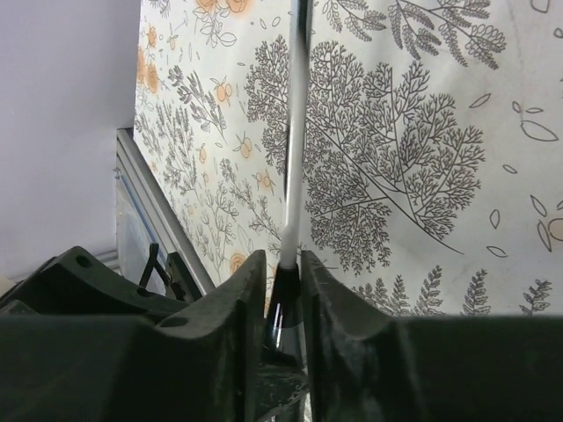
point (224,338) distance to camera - 0.056 m
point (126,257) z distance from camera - 0.601 m
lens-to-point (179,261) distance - 0.376 m
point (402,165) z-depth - 0.148 m
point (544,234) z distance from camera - 0.112 m
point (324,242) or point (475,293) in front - Point (475,293)
